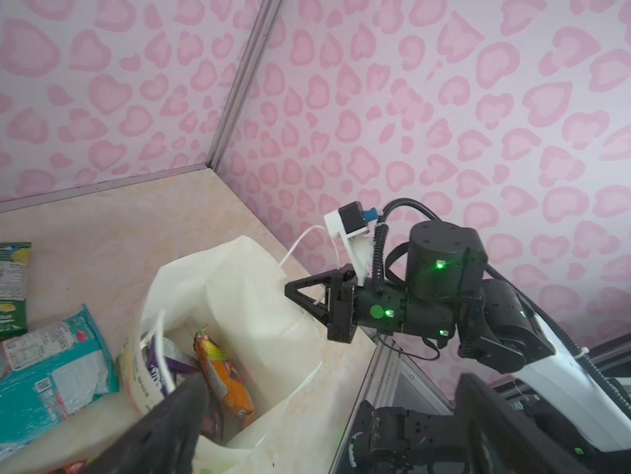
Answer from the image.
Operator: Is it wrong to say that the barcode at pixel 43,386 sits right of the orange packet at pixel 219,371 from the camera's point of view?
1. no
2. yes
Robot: 2
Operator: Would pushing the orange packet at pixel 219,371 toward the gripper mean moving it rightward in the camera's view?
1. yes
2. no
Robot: 1
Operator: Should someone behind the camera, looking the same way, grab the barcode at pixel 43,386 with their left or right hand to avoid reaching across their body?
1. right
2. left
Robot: 2
